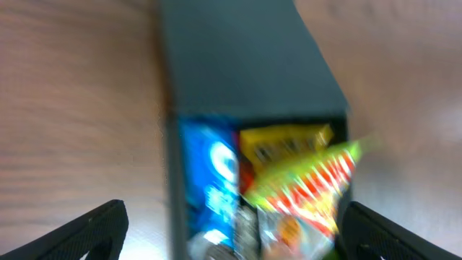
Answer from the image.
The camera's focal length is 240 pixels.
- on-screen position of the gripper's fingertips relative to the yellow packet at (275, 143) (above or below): below
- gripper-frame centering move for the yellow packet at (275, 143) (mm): 50 to the right and 61 down
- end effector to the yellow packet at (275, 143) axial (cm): 17
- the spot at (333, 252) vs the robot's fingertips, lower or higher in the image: lower
